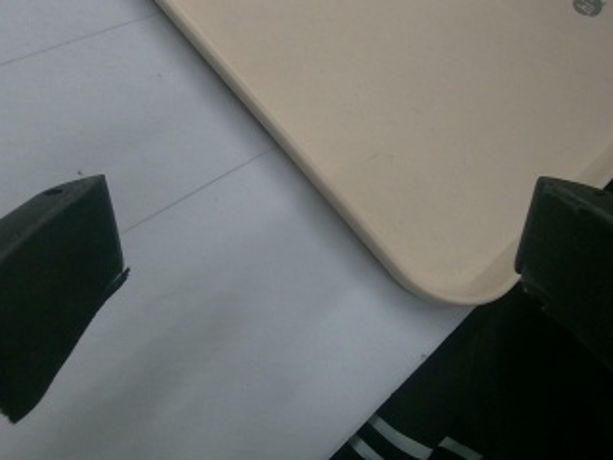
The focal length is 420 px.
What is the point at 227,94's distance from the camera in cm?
19.4

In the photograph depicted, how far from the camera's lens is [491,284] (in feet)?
0.572

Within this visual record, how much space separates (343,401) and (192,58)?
6.57 inches

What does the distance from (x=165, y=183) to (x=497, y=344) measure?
15.4 centimetres

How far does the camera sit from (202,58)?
19.8 cm

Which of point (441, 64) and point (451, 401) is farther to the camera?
point (441, 64)

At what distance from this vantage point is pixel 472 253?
0.596ft

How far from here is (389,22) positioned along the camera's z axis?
22.9cm

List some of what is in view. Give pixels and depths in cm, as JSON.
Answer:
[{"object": "beige tray", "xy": [420, 125], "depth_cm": 20.5}, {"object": "pale blue table cover", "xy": [169, 288], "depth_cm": 15.2}]

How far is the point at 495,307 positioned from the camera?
17.8cm

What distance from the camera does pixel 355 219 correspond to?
0.168 m

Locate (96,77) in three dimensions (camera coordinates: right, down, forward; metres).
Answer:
(-0.093, -0.068, 0.180)

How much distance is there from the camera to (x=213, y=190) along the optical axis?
0.565 ft

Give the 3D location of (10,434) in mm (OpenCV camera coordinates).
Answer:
(-91, 62, 122)

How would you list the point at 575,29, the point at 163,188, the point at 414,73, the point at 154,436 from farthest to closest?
the point at 575,29, the point at 414,73, the point at 163,188, the point at 154,436

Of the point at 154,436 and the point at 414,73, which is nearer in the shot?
the point at 154,436

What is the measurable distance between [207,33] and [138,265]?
11.5cm

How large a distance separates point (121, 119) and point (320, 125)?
0.087 meters
